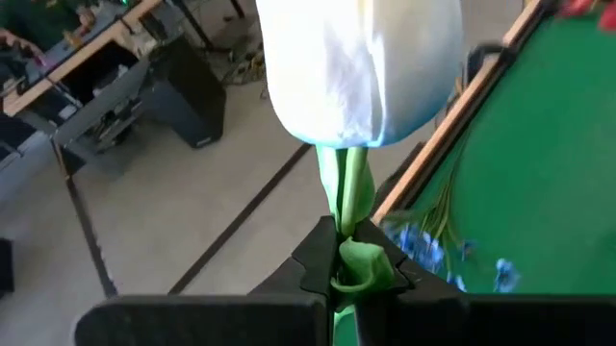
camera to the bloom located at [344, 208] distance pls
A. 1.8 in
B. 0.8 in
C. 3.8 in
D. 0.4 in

C.

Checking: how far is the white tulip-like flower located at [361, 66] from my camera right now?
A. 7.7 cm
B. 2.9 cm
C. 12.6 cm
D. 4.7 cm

A.

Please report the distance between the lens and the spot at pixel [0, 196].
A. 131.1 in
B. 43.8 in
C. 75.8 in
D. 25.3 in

A.

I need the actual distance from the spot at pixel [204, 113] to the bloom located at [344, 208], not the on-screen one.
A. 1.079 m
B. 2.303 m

B.

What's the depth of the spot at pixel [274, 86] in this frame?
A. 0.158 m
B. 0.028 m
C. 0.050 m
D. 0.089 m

D.

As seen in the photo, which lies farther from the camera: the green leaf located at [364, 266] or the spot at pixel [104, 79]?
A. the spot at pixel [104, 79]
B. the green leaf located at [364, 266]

A.

